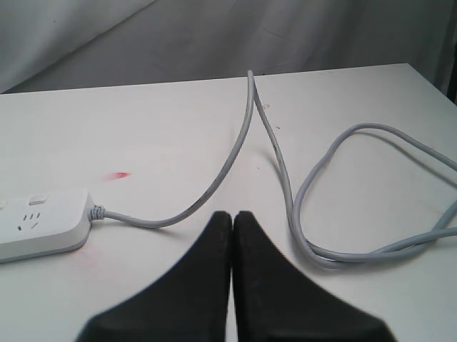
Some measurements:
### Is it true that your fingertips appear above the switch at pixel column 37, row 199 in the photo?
no

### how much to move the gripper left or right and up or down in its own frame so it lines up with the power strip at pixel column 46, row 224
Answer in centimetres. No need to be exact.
17cm to the left / 11cm down

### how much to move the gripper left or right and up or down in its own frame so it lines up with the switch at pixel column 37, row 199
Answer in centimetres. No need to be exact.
20cm to the left / 10cm down

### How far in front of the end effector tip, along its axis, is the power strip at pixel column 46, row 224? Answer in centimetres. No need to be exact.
20cm

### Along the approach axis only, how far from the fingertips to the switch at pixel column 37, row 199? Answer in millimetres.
232mm

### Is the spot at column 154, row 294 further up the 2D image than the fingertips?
no

